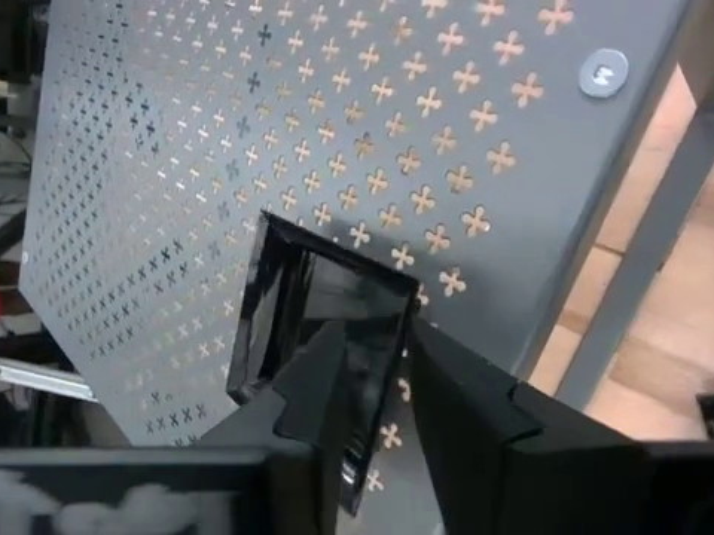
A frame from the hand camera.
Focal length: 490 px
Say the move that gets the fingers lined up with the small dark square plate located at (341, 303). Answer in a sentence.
The horizontal and vertical correction to target the small dark square plate located at (341, 303) is 1.1cm to the left and 0.1cm up.
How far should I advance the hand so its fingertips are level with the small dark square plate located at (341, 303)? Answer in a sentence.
The fingertips would draw even with the small dark square plate located at (341, 303) after a forward move of 2.3cm.
